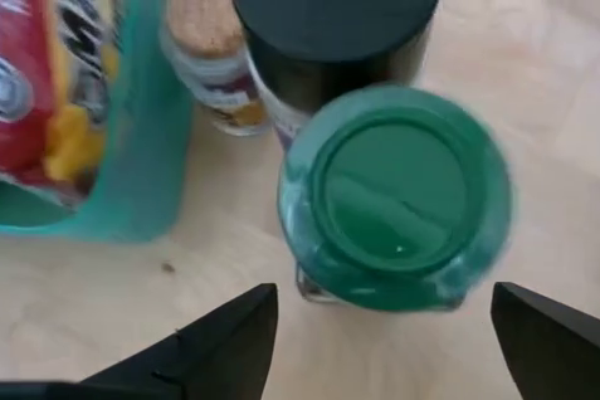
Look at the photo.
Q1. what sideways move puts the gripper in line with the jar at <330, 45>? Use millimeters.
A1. left: 14

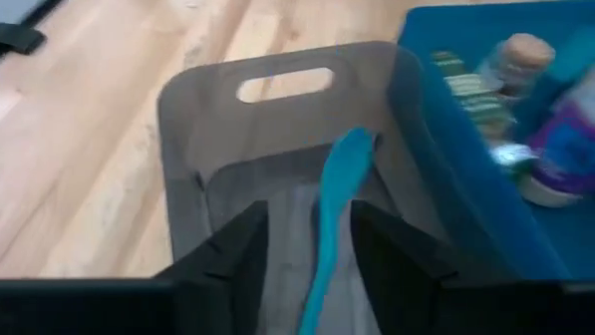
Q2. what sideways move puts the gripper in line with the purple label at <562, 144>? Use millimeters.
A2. right: 152

